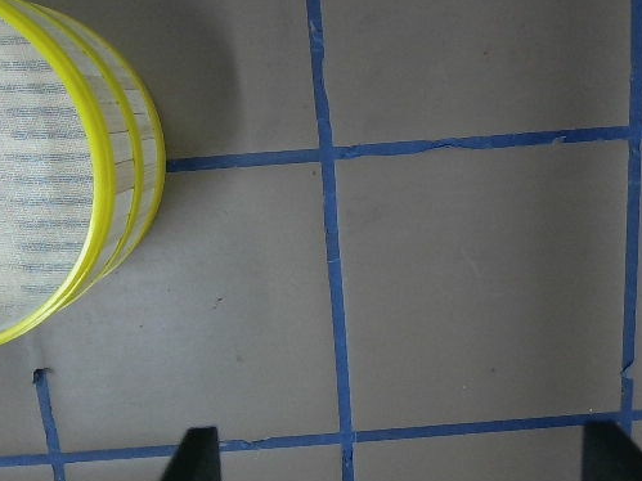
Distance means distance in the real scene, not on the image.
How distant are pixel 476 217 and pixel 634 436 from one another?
0.783ft

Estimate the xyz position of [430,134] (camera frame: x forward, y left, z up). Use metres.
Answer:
(0.449, -0.083, 0.081)

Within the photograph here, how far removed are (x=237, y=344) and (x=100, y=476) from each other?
0.169 meters

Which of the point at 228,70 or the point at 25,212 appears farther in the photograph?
the point at 228,70

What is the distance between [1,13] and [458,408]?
42.4cm

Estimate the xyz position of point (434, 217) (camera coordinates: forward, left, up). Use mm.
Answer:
(464, -89, 18)

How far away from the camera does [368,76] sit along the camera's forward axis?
0.441 meters

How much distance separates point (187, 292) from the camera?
48.4 cm

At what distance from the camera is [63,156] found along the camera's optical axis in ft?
1.212

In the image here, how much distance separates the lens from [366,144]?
0.453m

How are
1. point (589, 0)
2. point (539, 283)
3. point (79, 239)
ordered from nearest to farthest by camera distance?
point (79, 239) → point (589, 0) → point (539, 283)

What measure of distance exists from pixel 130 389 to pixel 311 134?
0.843ft

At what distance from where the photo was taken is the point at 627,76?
1.424 feet

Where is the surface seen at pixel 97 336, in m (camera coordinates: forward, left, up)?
(0.494, 0.180, -0.077)

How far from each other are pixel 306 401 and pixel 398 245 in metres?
0.153

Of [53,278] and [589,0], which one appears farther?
[589,0]

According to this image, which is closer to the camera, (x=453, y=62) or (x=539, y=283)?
(x=453, y=62)

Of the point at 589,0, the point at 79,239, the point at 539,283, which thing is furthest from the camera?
the point at 539,283

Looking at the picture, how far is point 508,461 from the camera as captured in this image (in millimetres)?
510

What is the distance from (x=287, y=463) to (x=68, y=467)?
7.27 inches

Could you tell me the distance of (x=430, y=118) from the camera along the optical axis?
0.447m

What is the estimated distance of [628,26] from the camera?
0.426m

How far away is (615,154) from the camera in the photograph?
44.8 cm
